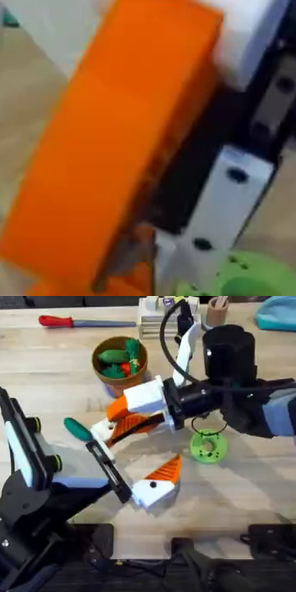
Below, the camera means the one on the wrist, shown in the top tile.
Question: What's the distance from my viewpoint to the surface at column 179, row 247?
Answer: 22.2 centimetres

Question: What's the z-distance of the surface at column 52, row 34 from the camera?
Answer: 25.5 centimetres

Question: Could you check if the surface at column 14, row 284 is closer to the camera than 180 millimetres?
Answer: no

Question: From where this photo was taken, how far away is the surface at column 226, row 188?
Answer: 20.4 centimetres

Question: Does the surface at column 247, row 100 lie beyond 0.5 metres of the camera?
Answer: no

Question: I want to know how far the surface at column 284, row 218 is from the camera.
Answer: 47.9 centimetres

